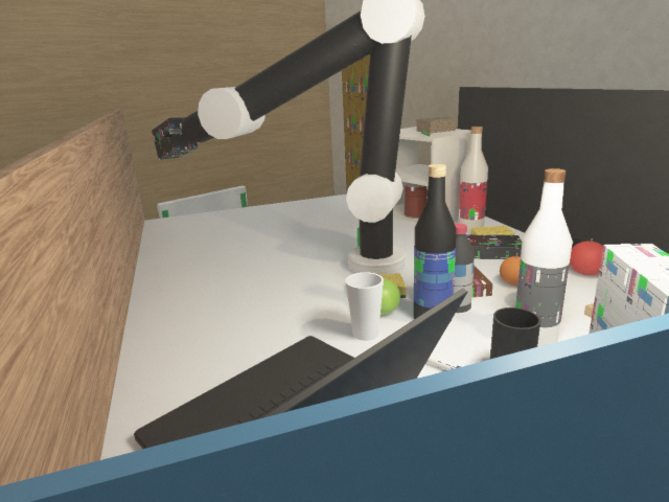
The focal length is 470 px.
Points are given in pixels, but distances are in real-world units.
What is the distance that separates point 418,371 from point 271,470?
1.280 ft

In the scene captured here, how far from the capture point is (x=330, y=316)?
3.109 feet

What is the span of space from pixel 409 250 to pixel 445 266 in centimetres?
42.4

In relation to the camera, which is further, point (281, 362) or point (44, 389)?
point (281, 362)

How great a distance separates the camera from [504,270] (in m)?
1.020

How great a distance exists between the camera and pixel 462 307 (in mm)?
931

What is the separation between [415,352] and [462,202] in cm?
86.7

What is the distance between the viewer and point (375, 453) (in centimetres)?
34.9

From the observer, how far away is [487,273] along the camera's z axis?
110.5cm

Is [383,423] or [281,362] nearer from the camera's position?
[383,423]

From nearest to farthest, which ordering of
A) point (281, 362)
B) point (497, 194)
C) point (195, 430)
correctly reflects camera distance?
1. point (195, 430)
2. point (281, 362)
3. point (497, 194)

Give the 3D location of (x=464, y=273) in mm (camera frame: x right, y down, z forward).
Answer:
(253, 44, 904)

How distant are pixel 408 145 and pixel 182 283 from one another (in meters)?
0.918

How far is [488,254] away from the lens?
118.0cm

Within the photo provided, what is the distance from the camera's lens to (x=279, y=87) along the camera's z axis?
1010 mm

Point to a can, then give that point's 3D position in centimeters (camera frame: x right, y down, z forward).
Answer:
(414, 200), at (25.6, -16.2, 148.7)

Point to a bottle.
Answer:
[474, 184]

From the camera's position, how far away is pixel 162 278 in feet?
3.844

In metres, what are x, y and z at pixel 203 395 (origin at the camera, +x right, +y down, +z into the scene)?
(-0.200, 0.221, 0.710)

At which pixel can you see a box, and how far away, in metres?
(436, 124), 1.455 metres
